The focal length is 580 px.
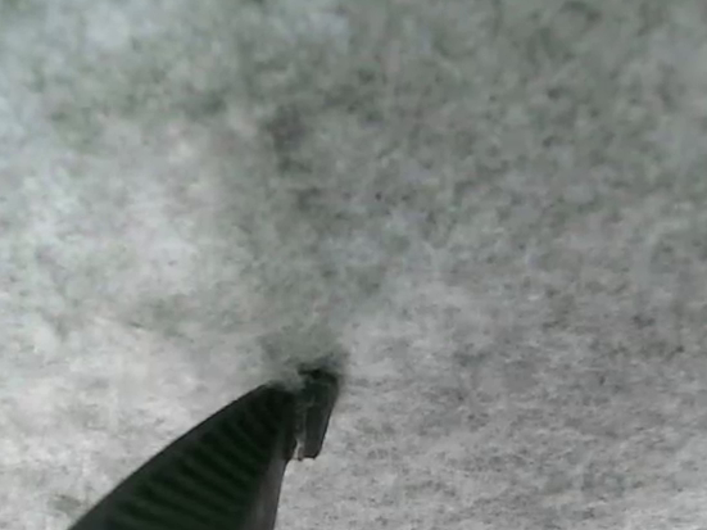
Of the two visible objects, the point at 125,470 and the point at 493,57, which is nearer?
the point at 493,57

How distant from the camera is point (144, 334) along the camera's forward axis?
0.407ft

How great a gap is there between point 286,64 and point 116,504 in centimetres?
7.0

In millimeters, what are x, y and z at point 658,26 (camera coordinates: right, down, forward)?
(43, -34, 85)

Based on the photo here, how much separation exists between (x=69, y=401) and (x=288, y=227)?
74 mm

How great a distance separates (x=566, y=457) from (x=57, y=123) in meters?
0.13

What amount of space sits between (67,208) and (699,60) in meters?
0.11

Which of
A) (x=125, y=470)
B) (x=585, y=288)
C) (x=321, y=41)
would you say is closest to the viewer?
(x=321, y=41)

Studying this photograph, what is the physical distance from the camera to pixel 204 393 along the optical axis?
0.14m

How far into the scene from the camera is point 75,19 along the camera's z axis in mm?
85

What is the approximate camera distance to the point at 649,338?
12.0 centimetres

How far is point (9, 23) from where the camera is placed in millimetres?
86

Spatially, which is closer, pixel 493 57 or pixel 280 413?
pixel 493 57

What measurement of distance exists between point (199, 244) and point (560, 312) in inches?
2.81

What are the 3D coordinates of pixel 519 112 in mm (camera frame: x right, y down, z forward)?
(26, -24, 92)

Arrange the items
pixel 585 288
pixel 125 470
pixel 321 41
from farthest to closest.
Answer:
pixel 125 470 → pixel 585 288 → pixel 321 41

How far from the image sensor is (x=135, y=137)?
0.10 metres

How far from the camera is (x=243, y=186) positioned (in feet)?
0.33

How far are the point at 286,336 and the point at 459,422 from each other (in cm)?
4.7

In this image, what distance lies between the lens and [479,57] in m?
0.09

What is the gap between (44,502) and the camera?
6.44 inches

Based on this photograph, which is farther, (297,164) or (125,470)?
(125,470)

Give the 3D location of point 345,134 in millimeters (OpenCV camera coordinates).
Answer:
(-1, -21, 95)
